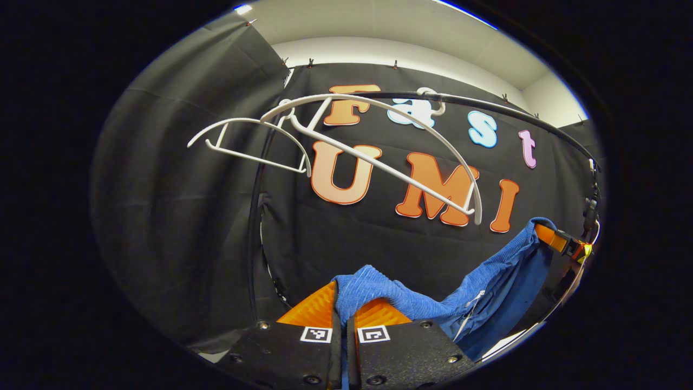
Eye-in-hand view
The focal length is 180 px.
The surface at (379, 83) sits 0.713 m from the camera.
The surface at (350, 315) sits 0.084 m from the camera.
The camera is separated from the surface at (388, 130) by 0.704 m.
